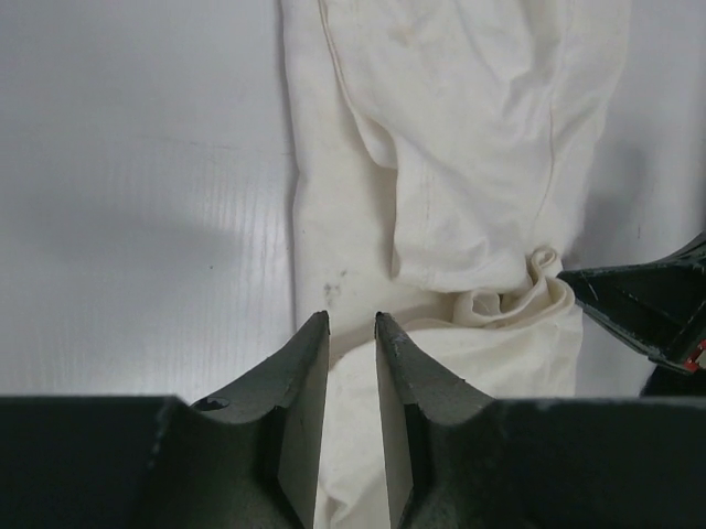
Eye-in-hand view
Prompt: From this vantage point, how far off is the spot at (x=178, y=256)?
(A) 20 centimetres
(B) 10 centimetres
Response: A

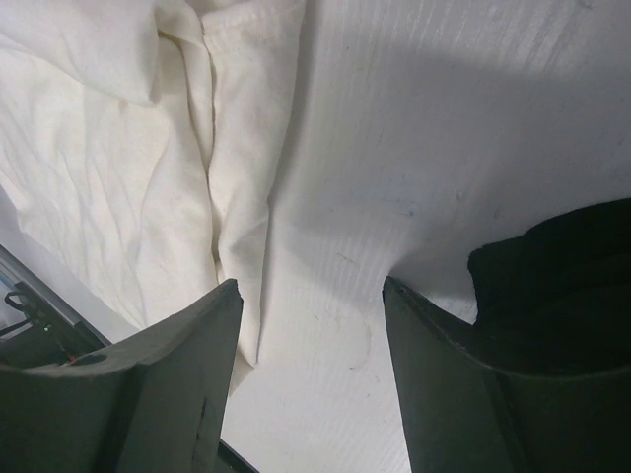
Prompt: From this vantage point, how far off is the spot at (x=82, y=321)?
(A) 71 centimetres
(B) 44 centimetres
Response: B

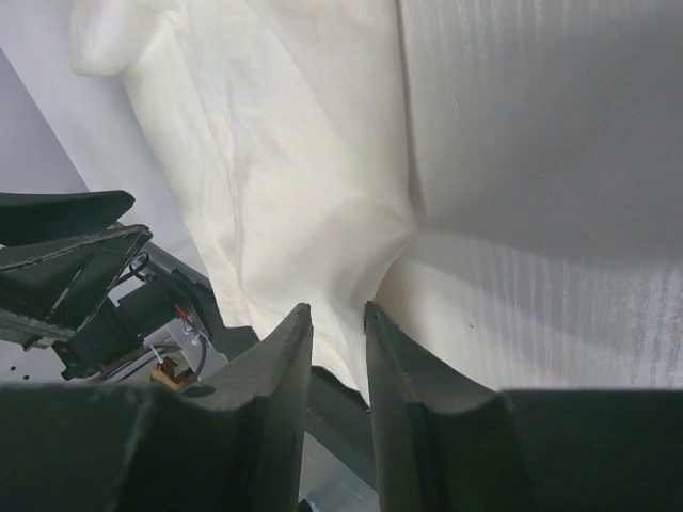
Prompt: From this vantage point, how far off is the spot at (x=327, y=155)?
(A) 7 centimetres
(B) 15 centimetres
Response: B

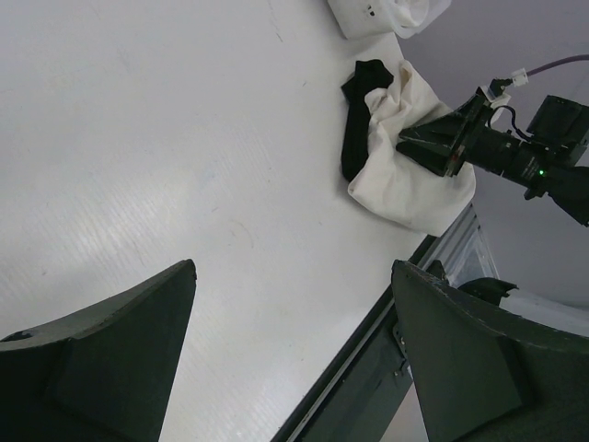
Prompt: From this vantage point, how far off is the spot at (x=454, y=116)?
(A) 52 centimetres
(B) 100 centimetres
(C) 193 centimetres
Response: A

